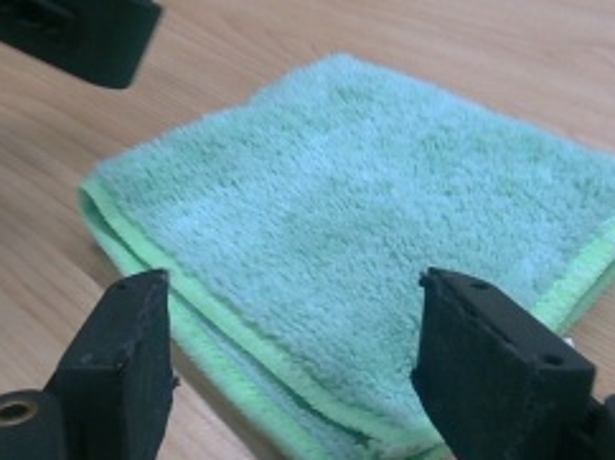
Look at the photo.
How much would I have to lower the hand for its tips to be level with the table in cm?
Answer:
4.0
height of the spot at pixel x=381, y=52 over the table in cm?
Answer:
0.0
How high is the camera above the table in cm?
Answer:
13.0
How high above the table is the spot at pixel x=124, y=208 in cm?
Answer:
2.4
